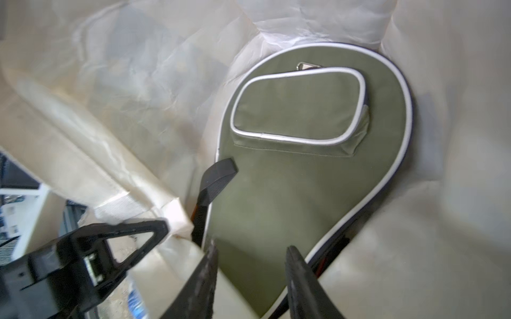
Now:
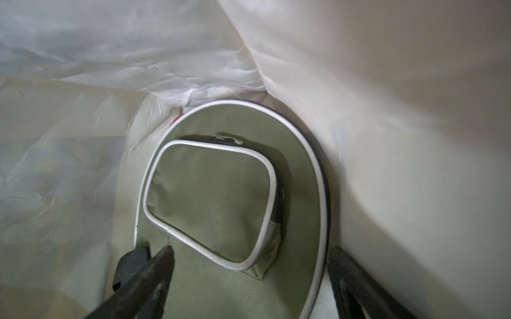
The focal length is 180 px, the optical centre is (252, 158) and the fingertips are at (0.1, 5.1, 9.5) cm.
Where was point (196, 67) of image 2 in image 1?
[327, 4]
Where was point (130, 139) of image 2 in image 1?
[230, 72]
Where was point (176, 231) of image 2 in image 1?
[268, 134]
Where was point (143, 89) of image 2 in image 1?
[259, 24]
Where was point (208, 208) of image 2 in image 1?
[298, 113]
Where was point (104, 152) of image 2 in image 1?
[212, 75]
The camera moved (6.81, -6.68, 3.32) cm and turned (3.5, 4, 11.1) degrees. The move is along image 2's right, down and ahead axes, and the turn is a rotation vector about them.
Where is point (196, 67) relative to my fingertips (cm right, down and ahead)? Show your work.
In image 1: (327, 4)
Lens distortion: small
With the camera's turn undone = (327, 4) rotated by (-3.5, -4, -11.1) degrees = (282, 15)
Parallax in x = 282 - 196 = 86 px
Pixels from centre = 282 - 252 = 30 px
Depth = (focal length × move right - pixels from centre × move ahead) / parallax = (180 × 6.81 - 30 × 3.32) / 86 = (1225.8 - 99.6) / 86 = 1126.2 / 86 = 13.1 cm
Right of the camera ≈ -4.1 cm
Down from the camera ≈ -6.2 cm
Offset = (right, down, depth) - fingertips = (-4.1, -6.2, 13.1) - (0.1, 5.1, 9.5) = (-4.2, -11.3, 3.6) cm
Between the fingers? no
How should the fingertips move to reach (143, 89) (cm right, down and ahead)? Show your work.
In image 1: (259, 24)
Lens distortion: small
With the camera's turn undone = (259, 24) rotated by (-3.5, -4, -11.1) degrees = (223, 42)
Parallax in x = 223 - 143 = 80 px
Pixels from centre = 223 - 252 = -29 px
Depth = (focal length × move right - pixels from centre × move ahead) / parallax = (180 × 6.81 - (-29) × 3.32) / 80 = (1225.8 - (-96.28)) / 80 = 1322.08 / 80 = 16.5 cm
Right of the camera ≈ -10.0 cm
Down from the camera ≈ -5.9 cm
Offset = (right, down, depth) - fingertips = (-10.0, -5.9, 16.5) - (0.1, 5.1, 9.5) = (-10.1, -11.0, 7.0) cm
Between the fingers? no
